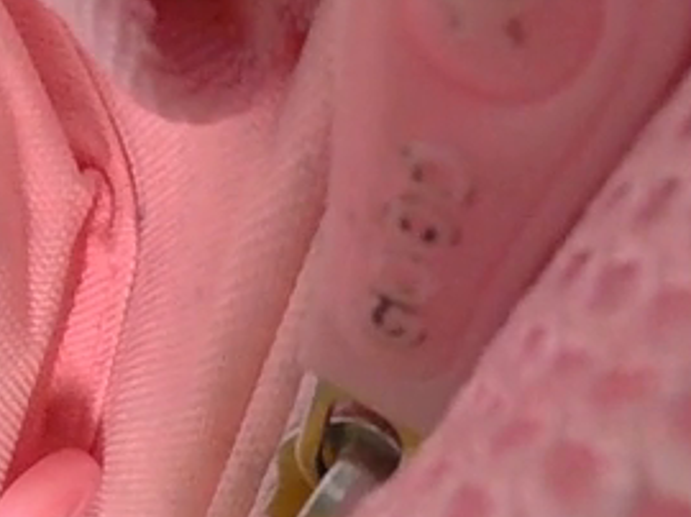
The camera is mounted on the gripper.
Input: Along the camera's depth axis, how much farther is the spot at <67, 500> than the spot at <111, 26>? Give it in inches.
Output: 1.7 inches.
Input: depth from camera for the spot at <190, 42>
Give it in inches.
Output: 3.3 inches.
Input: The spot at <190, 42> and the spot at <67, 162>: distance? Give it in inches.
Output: 1.6 inches.
